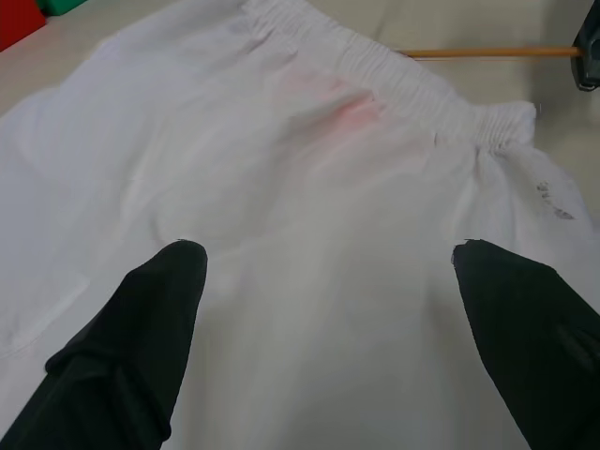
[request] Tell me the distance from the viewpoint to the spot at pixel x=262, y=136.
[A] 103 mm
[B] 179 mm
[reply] B
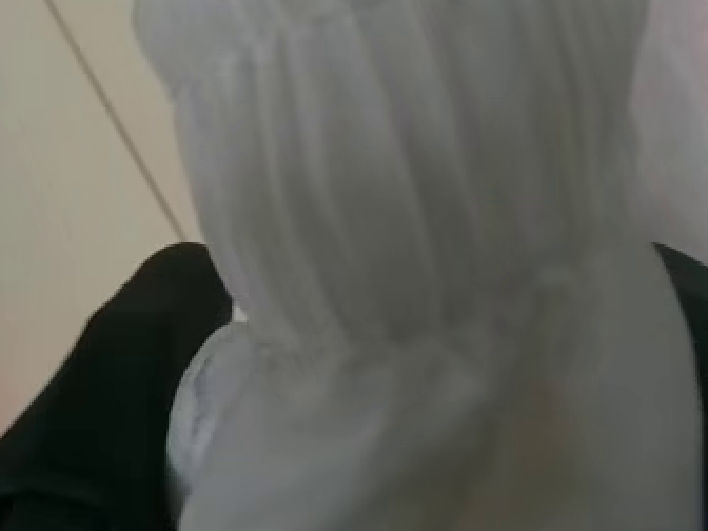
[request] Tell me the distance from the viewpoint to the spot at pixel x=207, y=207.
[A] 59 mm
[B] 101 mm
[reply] A
